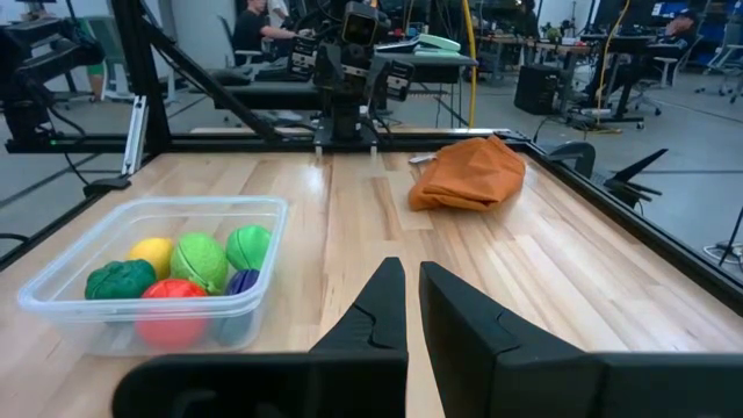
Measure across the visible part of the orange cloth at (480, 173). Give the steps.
Actual size: about 16.3 cm
Edges: (424, 173), (524, 173)
Size in the image = 524 - 424 = 100 px
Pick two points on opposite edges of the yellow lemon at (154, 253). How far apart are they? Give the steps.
Actual size: about 3.6 cm
Edges: (138, 242), (169, 263)
Size in the image = sqrt((169 - 138)^2 + (263 - 242)^2) = 37 px
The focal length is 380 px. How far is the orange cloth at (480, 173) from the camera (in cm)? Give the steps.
Distance = focal length * actual size / size in the image = 380 * 16.3 / 100 = 61.9 cm
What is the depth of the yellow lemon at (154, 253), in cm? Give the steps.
Distance = focal length * actual size / size in the image = 380 * 3.6 / 37 = 37.0 cm
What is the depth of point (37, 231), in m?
0.462
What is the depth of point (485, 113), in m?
4.510
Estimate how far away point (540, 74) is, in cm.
439.0
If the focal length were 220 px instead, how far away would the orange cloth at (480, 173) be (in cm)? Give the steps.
Distance = focal length * actual size / size in the image = 220 * 16.3 / 100 = 35.9 cm
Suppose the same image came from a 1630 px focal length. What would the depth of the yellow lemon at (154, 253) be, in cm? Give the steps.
Distance = focal length * actual size / size in the image = 1630 * 3.6 / 37 = 158.6 cm
